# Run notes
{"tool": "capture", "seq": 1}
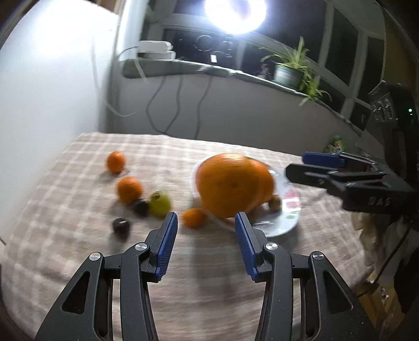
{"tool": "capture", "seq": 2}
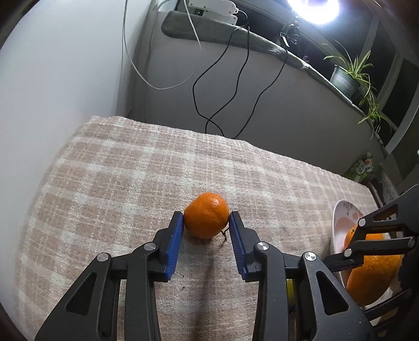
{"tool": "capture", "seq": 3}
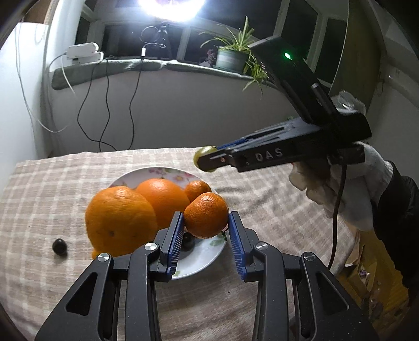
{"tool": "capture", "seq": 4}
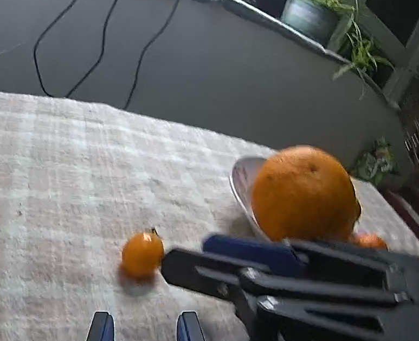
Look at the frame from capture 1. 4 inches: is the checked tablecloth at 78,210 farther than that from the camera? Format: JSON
{"value": true}
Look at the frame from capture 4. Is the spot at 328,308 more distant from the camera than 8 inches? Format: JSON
{"value": false}
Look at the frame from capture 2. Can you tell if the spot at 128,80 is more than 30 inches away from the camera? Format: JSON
{"value": false}
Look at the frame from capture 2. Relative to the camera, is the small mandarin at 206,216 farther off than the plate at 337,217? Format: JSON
{"value": false}
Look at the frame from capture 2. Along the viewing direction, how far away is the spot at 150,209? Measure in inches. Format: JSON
{"value_in": 5.2}
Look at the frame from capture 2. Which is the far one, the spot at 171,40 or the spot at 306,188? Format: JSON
{"value": "spot at 171,40"}
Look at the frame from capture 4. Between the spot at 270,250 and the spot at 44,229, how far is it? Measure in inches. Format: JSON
{"value_in": 5.1}
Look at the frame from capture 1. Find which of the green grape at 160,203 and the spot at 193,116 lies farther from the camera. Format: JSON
{"value": "spot at 193,116"}
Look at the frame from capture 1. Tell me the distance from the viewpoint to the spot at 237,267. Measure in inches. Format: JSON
{"value_in": 6.5}
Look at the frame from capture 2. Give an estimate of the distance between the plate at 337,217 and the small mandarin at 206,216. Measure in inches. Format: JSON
{"value_in": 7.8}
